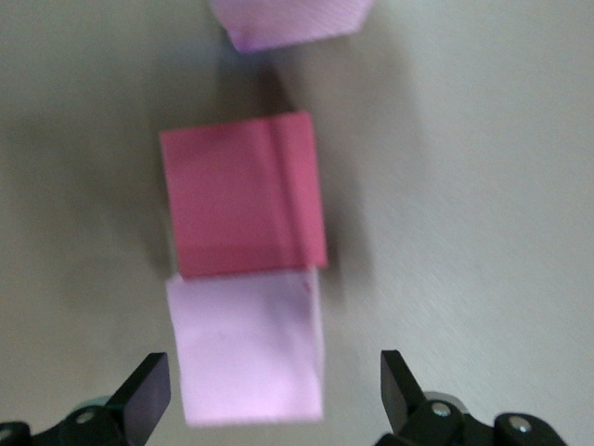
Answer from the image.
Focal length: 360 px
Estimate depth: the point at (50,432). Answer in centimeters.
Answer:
10.3 centimeters
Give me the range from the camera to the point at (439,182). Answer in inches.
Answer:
7.6 inches
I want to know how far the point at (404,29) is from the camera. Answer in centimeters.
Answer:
18.6 centimeters
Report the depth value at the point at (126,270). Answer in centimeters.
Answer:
21.1 centimeters
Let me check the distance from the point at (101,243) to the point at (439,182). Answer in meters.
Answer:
0.196 meters
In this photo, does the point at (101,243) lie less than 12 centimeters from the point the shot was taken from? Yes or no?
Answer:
No
